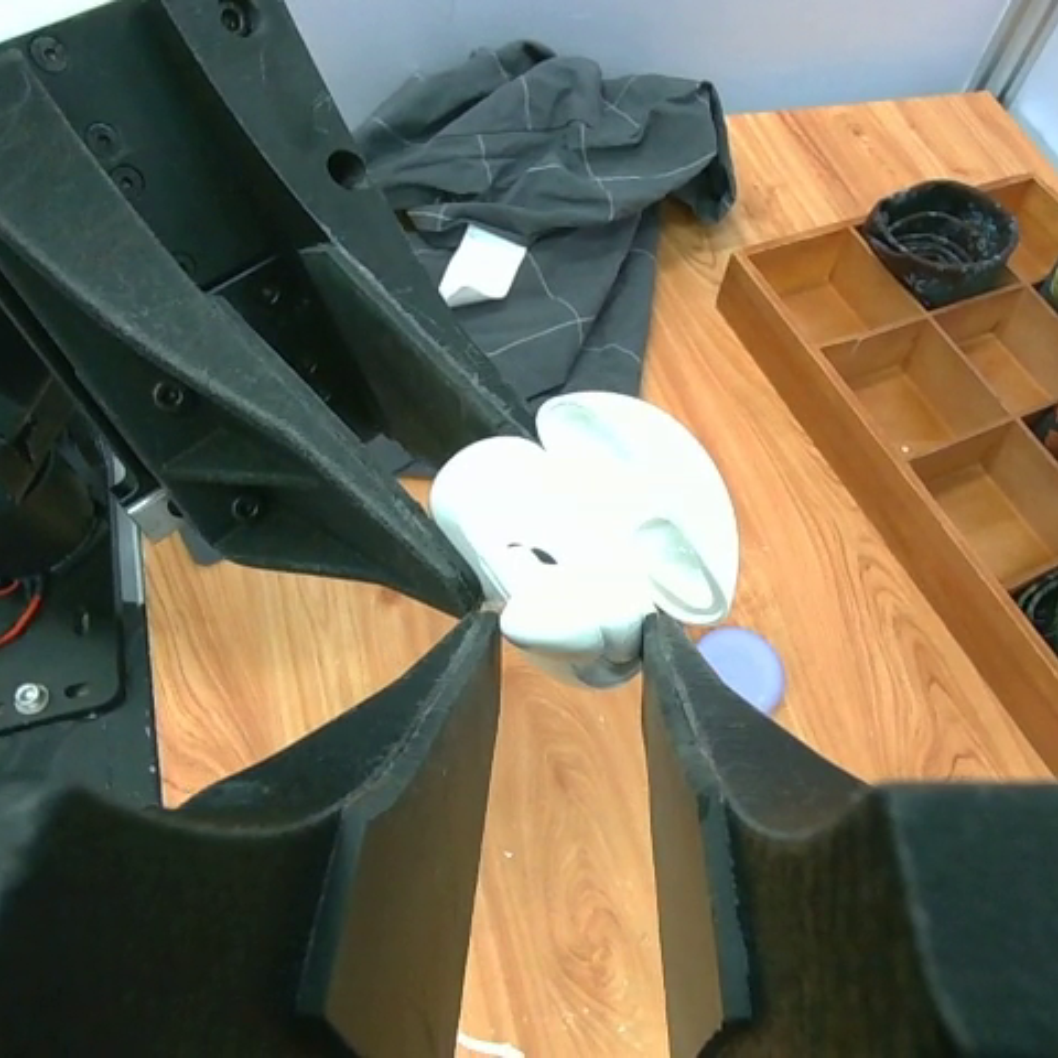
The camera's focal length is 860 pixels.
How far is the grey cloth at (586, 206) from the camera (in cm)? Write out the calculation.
Actual size ≈ 20.5 cm
Edges: (490, 49), (650, 310)
Size in pixels = √((650 − 490)² + (310 − 49)²) = 306 px
Depth = focal length × actual size ÷ size in pixels = 860 × 20.5 ÷ 306 = 57.6 cm
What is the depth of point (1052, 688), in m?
0.410
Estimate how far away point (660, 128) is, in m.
0.546
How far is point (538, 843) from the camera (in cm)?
38.5
